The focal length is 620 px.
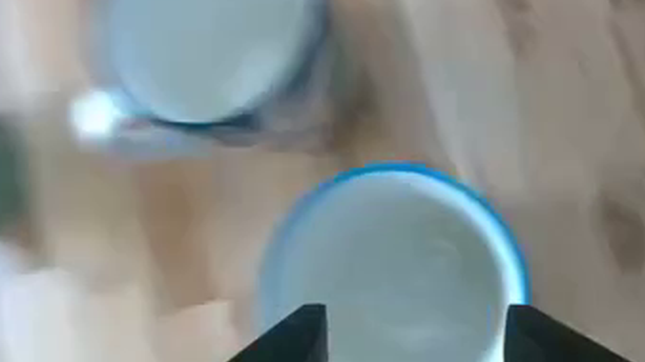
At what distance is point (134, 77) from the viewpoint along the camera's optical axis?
0.762 ft

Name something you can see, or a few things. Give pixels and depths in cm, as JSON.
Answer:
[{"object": "blue-rimmed white mug", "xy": [395, 301], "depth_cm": 21.4}]

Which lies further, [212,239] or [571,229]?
[212,239]

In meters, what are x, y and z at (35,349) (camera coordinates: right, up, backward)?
(-0.159, -0.094, -0.349)

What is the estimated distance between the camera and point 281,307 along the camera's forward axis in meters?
0.204

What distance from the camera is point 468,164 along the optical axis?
0.298 meters

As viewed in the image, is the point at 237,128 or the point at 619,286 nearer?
the point at 237,128

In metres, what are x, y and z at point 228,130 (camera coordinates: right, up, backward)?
(-0.033, 0.018, -0.227)

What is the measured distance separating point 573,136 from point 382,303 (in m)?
0.136

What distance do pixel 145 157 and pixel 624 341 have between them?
261mm

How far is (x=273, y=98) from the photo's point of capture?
217mm

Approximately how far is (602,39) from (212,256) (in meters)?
0.222

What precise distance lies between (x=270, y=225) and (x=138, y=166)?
0.084m

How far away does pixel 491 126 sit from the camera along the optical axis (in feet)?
0.975

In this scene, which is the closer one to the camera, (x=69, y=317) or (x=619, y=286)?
(x=619, y=286)

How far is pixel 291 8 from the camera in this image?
22.2 centimetres

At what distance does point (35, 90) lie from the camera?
37.3cm

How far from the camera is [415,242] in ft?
0.687
